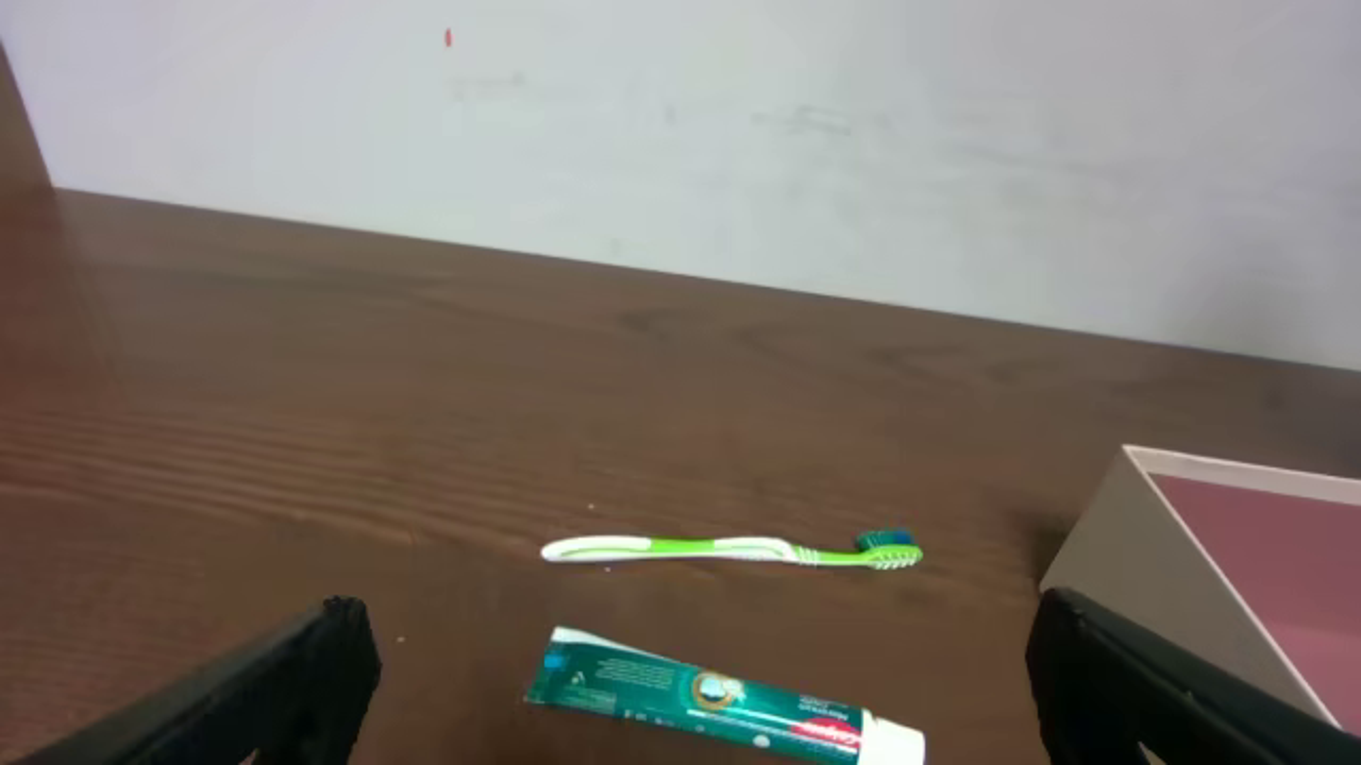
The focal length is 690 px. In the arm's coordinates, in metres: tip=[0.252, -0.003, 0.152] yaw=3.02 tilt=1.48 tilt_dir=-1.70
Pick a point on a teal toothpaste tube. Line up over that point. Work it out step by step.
Teal toothpaste tube: pixel (607, 678)
Spot straight below the gripper: below the image
Gap right in the image ~ -0.005 m
Gap up in the image ~ 0.100 m
Image right, in the arm's axes = (cos(yaw), sin(yaw)) = (cos(3.02), sin(3.02)) = (-0.993, 0.121)
Image up, in the arm's axes = (-sin(yaw), cos(yaw)) = (-0.121, -0.993)
Move = gap right * image right + gap up * image up = -0.005 * (-0.993, 0.121) + 0.100 * (-0.121, -0.993) = (-0.007, -0.100) m
Goal = tip + move = (0.252, -0.003) + (-0.007, -0.100) = (0.245, -0.103) m
Length of the move = sqrt((-0.007)**2 + (-0.100)**2) = 0.100 m
Lined up to begin with (within 0.02 m)? 0.100 >= 0.02, so no
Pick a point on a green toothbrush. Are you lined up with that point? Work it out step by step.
Green toothbrush: pixel (889, 551)
Spot straight below the gripper: below the image
Gap right in the image ~ 0.129 m
Gap up in the image ~ 0.191 m
Image right, in the arm's axes = (cos(yaw), sin(yaw)) = (cos(3.02), sin(3.02)) = (-0.993, 0.121)
Image up, in the arm's axes = (-sin(yaw), cos(yaw)) = (-0.121, -0.993)
Move = gap right * image right + gap up * image up = 0.129 * (-0.993, 0.121) + 0.191 * (-0.121, -0.993) = (-0.151, -0.174) m
Goal = tip + move = (0.252, -0.003) + (-0.151, -0.174) = (0.101, -0.177) m
Length of the move = sqrt((-0.151)**2 + (-0.174)**2) = 0.230 m
Lined up (within 0.02 m)? 0.230 >= 0.02, so no
